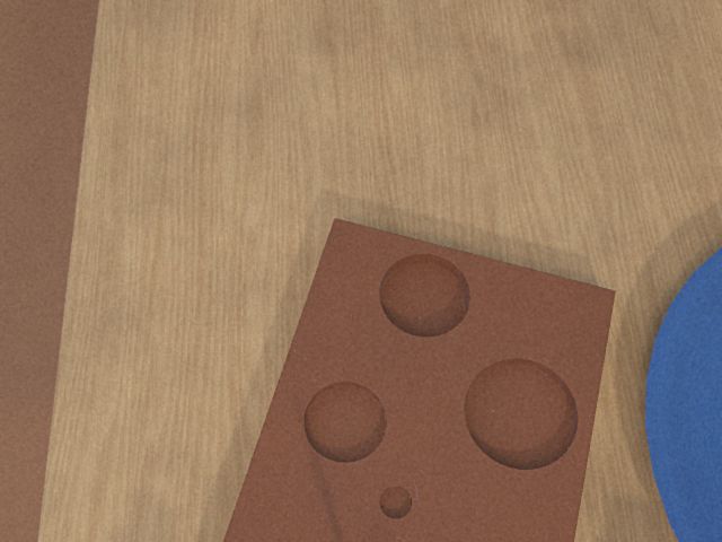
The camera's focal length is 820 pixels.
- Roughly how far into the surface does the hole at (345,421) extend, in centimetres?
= 0.6
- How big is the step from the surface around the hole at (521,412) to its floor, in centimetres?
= 0.8
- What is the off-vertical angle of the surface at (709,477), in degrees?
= 74
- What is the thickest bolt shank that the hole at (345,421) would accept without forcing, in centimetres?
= 3.9
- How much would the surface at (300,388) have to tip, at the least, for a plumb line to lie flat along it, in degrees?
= 90
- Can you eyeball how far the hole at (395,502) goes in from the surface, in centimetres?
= 0.4
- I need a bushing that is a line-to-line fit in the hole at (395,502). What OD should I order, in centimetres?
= 1.5
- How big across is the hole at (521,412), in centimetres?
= 5.4
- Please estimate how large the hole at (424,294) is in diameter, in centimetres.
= 4.6
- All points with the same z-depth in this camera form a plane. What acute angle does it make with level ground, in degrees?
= 26
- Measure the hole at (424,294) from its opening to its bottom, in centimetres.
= 1.0
